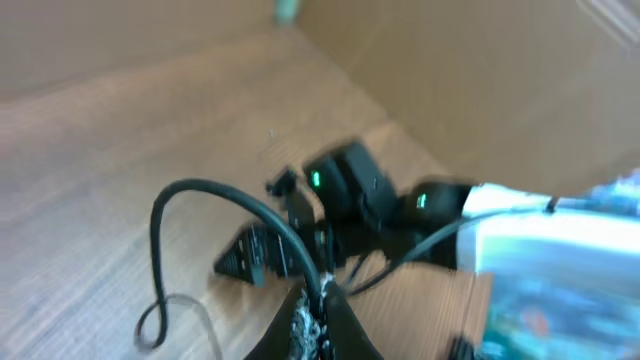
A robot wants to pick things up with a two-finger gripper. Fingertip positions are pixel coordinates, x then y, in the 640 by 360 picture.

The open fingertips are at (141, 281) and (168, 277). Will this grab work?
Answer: Yes

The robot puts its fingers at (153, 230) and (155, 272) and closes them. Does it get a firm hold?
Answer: No

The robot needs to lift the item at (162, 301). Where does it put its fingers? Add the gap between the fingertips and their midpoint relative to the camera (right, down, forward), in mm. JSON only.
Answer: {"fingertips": [[129, 294], [182, 274]], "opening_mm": 53, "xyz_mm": [-174, 109, 342]}

